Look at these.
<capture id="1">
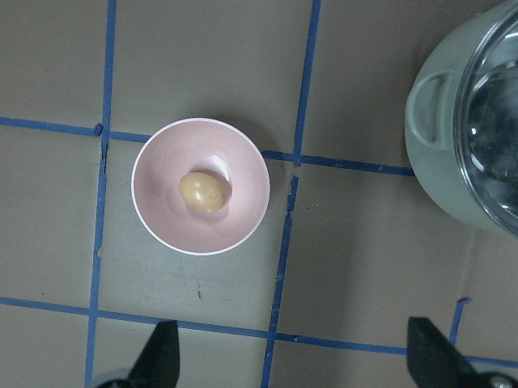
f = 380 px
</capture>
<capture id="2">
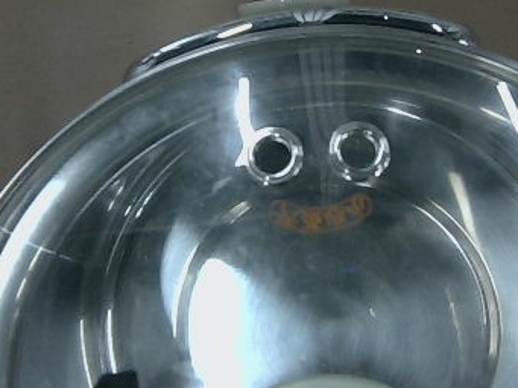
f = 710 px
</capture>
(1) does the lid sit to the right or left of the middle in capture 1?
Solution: right
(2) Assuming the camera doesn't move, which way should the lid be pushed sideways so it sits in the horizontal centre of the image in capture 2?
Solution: left
